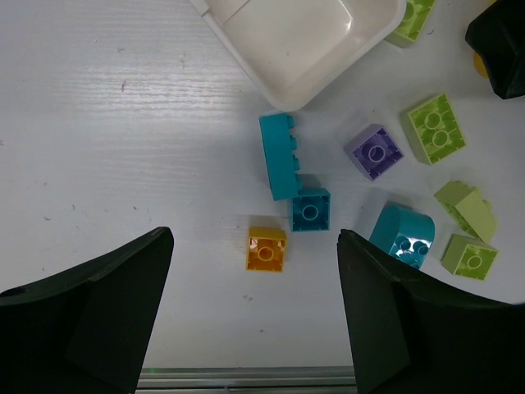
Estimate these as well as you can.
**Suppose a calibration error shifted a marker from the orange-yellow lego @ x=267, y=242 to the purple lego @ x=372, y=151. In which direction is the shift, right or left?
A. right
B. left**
A

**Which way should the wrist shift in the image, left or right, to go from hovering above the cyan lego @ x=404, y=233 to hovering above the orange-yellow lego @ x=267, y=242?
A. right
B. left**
B

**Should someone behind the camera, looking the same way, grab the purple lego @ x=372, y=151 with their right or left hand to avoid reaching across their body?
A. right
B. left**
A

